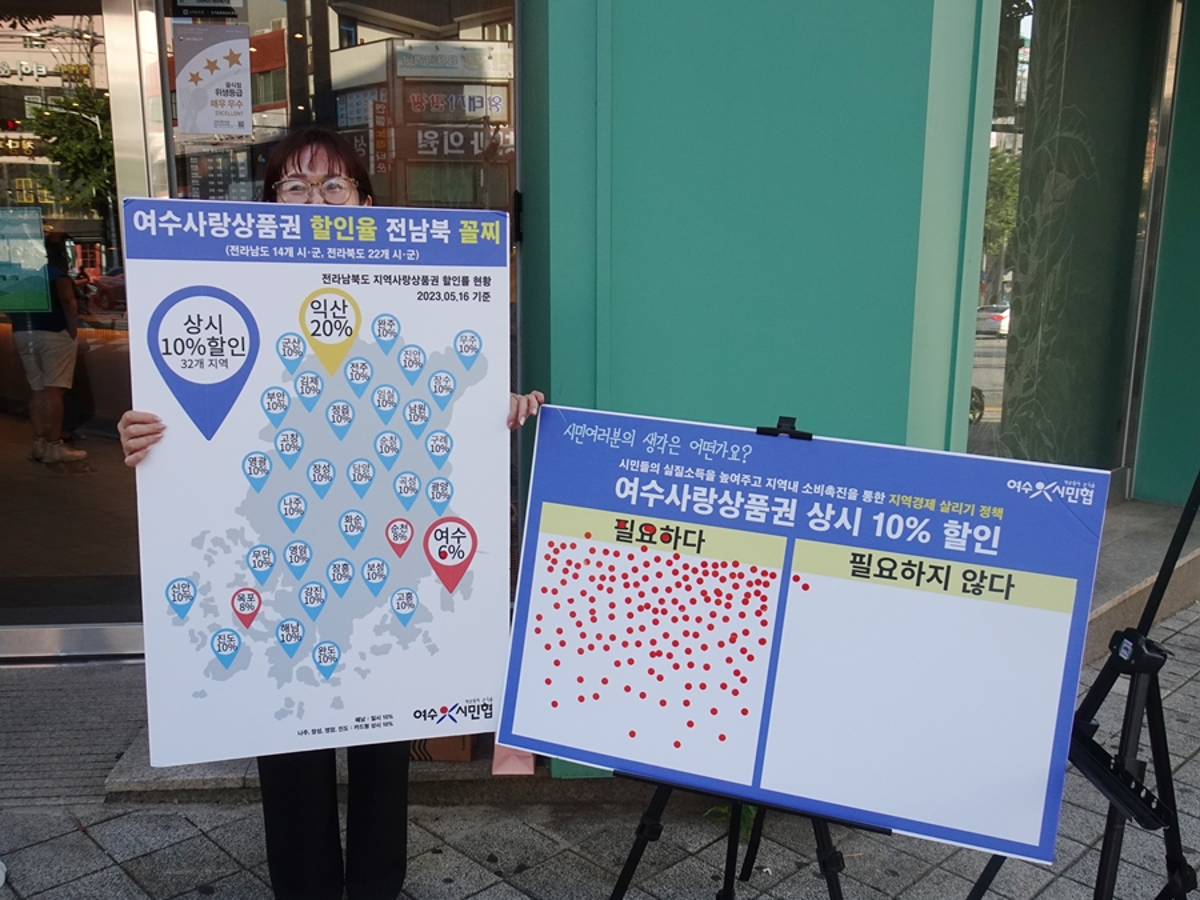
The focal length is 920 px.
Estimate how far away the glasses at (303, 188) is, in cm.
160.1
